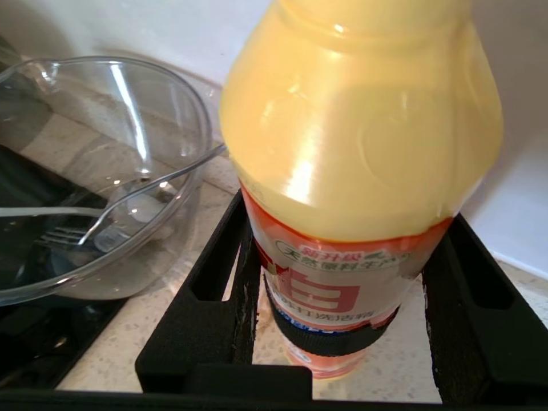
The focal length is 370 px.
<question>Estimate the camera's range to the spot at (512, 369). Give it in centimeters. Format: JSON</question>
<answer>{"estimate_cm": 6.9}</answer>
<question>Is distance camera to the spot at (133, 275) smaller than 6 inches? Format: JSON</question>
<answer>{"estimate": false}</answer>
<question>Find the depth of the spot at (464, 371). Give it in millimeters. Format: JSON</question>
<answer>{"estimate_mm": 80}</answer>
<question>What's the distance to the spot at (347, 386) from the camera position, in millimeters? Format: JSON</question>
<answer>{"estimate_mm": 220}</answer>
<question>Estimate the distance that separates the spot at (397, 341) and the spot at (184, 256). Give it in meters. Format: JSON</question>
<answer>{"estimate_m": 0.158}</answer>
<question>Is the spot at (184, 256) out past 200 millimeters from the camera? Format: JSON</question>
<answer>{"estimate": true}</answer>
